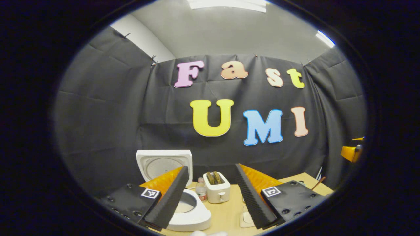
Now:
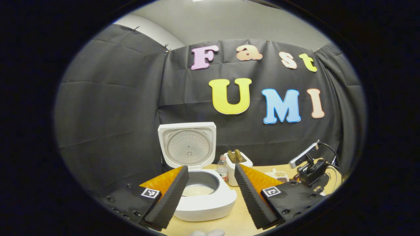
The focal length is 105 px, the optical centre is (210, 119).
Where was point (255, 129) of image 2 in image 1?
[235, 150]
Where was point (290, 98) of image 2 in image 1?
[273, 118]
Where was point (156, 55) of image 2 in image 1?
[141, 68]
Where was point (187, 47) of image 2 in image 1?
[173, 61]
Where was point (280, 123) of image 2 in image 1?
[261, 144]
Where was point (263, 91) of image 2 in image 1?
[245, 113]
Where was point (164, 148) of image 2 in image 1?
[143, 170]
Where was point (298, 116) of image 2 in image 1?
[280, 136]
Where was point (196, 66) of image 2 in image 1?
[179, 83]
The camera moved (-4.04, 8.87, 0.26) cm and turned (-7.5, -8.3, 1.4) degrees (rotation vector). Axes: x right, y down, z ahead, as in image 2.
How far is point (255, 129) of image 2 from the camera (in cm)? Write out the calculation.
Same point in image 1: (235, 150)
Lens distortion: too large to triangulate
Estimated depth ~ 80.3 cm
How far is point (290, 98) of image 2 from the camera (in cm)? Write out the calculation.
Same point in image 1: (273, 118)
Lens distortion: too large to triangulate
Estimated depth ~ 69.2 cm
